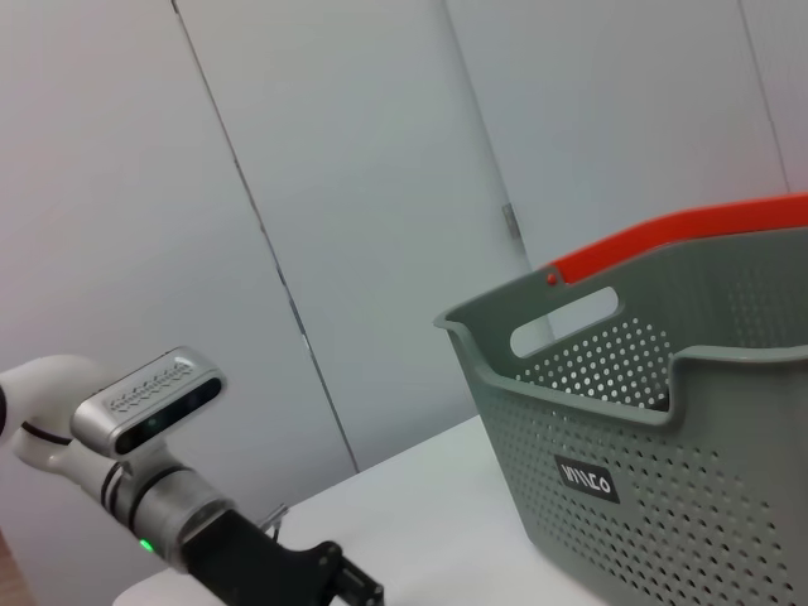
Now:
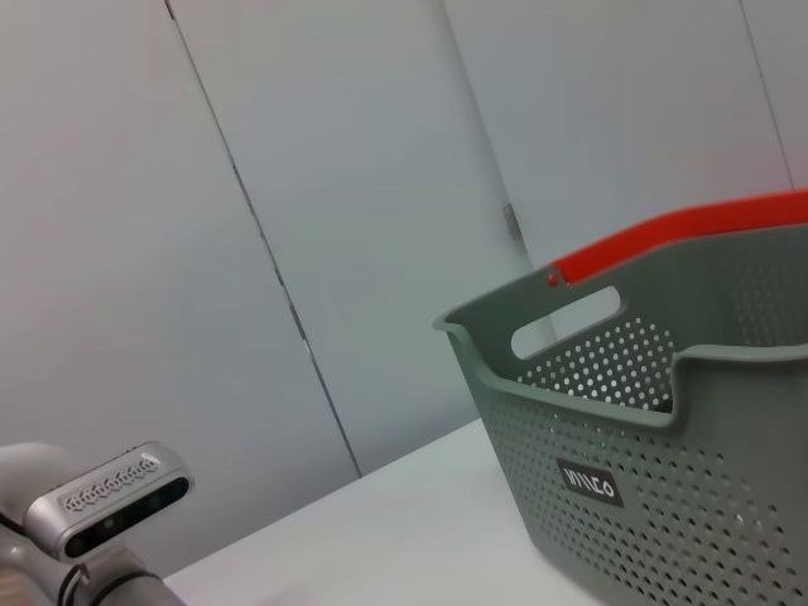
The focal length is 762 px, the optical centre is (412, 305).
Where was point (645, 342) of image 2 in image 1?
[642, 342]
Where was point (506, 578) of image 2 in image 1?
[503, 573]
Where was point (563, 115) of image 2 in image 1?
[564, 117]
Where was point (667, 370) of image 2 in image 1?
[663, 370]
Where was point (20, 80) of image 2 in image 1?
[25, 74]
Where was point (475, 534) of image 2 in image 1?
[472, 530]
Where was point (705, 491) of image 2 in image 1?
[700, 488]
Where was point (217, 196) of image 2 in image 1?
[219, 192]
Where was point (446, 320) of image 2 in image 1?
[446, 318]
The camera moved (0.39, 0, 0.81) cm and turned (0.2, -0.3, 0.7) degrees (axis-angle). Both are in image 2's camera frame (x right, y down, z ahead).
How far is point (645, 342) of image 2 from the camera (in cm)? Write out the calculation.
Same point in image 1: (642, 342)
Lens distortion: small
With the camera's turn undone = (642, 342) rotated by (-0.2, 0.3, -0.7) degrees = (647, 342)
Disparity in x = 647 - 645 = 2 px, too small to triangulate
Depth: about 66.1 cm
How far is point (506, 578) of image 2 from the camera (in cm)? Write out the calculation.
Same point in image 1: (503, 573)
Lens distortion: small
With the camera's turn undone = (503, 573) rotated by (-0.2, 0.3, -0.7) degrees = (510, 575)
Disparity in x = 510 - 506 = 4 px, too small to triangulate
Depth: about 58.2 cm
